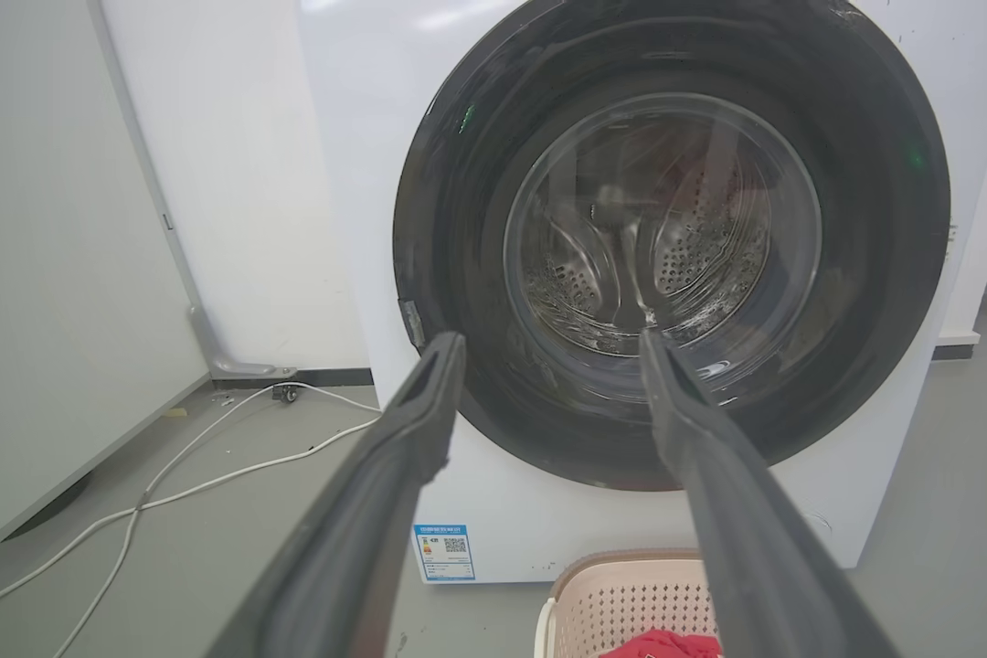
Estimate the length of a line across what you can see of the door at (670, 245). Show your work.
Real size ≈ 48.5 cm
Endpoints: (393, 245), (946, 245)
Apparent size = 946 - 393 = 553 px
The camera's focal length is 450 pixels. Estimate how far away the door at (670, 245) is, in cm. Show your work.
Distance = focal length · real size / apparent size = 450 · 48.5 / 553 = 39.5 cm
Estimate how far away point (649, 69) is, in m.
0.36
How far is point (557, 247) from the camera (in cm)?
46.9
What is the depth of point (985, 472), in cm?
78.5
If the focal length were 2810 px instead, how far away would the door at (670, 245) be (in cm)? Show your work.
Distance = focal length · real size / apparent size = 2810 · 48.5 / 553 = 246.4 cm
